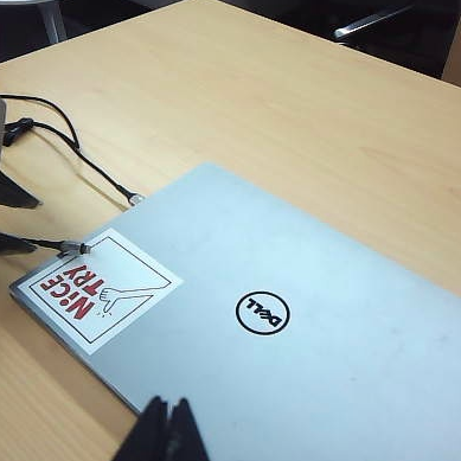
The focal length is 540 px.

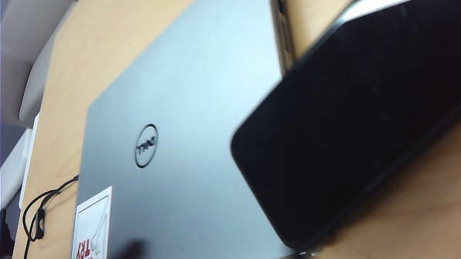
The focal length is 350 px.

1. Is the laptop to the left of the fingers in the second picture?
Yes
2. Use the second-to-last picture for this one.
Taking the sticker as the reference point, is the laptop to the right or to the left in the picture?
right
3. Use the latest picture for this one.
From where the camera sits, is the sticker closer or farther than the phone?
farther
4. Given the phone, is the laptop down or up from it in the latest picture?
down
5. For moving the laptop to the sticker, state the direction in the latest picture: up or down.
down
